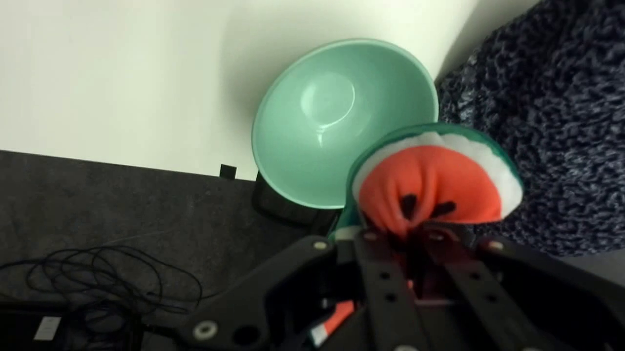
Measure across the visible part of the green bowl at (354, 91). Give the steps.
Physical span: about 16.1 cm
Opposite edges: (267, 181), (408, 52)
Apparent span = sqrt((408 - 267)^2 + (181 - 52)^2) = 191 px
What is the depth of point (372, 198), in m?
0.14
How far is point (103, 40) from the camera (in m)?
0.31
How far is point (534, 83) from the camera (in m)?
0.33
